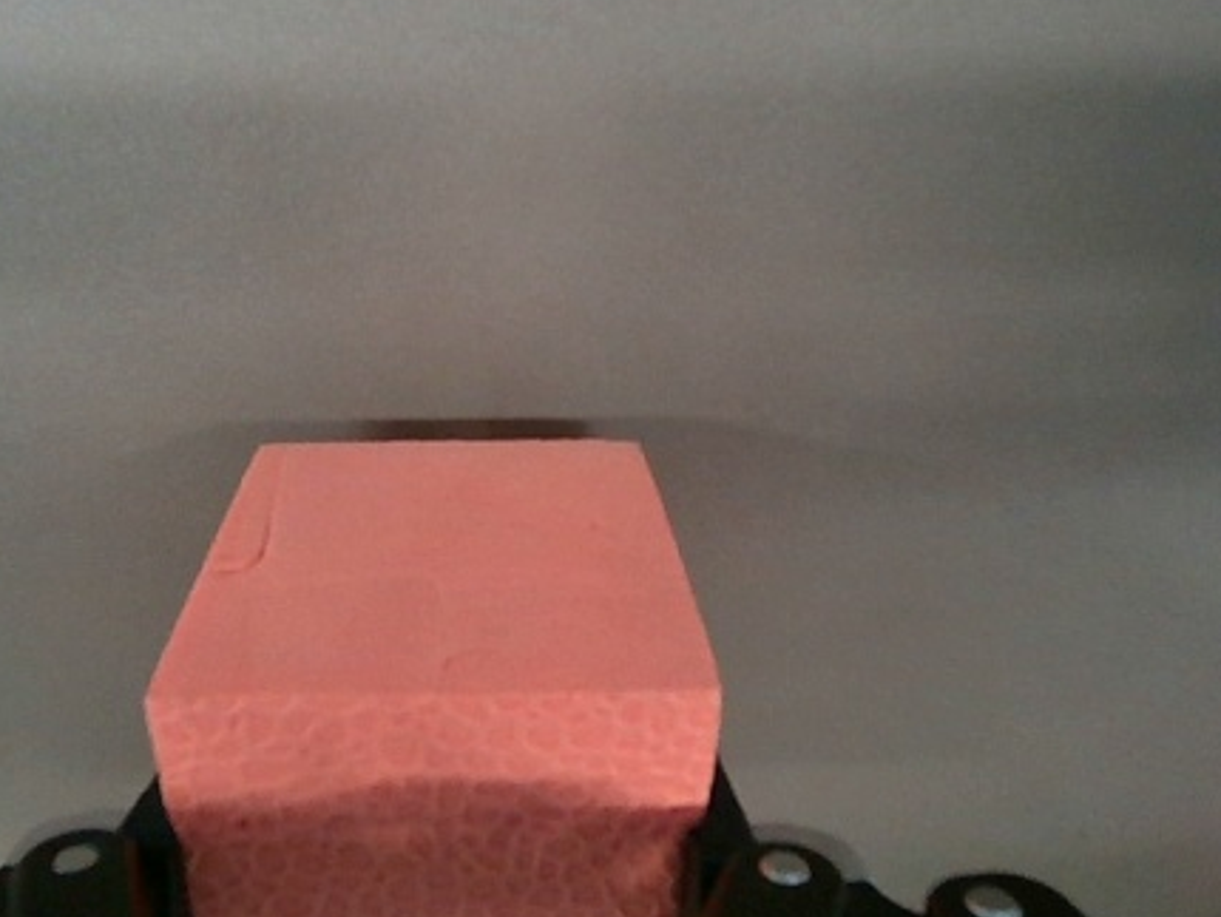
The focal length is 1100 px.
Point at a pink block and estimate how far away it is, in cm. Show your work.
Pixel: (435, 702)
Opposite edges: (154, 742), (714, 742)
Apparent span = 714 - 154 = 560 px
Actual span ≈ 5.8 cm
Distance from the camera = focal length · actual span / apparent span = 1100 · 5.8 / 560 = 11.4 cm
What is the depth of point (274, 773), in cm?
11.5
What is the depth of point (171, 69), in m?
0.166
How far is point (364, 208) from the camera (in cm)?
17.3
